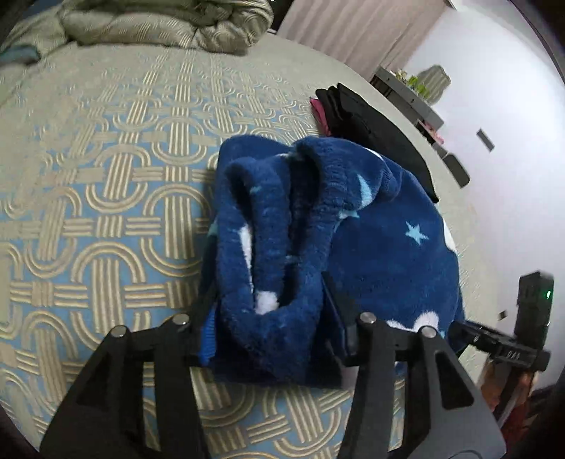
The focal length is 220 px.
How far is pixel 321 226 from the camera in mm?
121

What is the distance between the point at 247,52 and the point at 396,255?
698 mm

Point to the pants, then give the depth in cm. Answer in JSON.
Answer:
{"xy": [388, 247], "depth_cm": 15.3}

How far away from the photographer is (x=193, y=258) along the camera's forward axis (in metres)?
0.164

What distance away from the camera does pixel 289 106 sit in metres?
0.377

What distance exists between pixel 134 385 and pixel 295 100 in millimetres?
493

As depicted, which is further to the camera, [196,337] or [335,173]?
[335,173]

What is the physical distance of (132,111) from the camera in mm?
214

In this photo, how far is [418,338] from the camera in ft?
0.206

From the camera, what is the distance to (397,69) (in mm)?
1953

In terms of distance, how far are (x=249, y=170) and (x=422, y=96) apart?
2.790 m

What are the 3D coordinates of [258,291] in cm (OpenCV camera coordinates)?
(-0.8, 3.4, 10.6)

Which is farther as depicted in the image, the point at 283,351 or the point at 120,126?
the point at 120,126

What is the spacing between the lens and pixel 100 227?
0.138 m

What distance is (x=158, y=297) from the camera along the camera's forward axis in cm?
13.5

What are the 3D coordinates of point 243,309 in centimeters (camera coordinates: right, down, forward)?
(-1.4, 3.7, 9.0)

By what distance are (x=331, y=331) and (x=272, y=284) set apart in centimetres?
3.9

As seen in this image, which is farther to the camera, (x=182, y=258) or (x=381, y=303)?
(x=182, y=258)
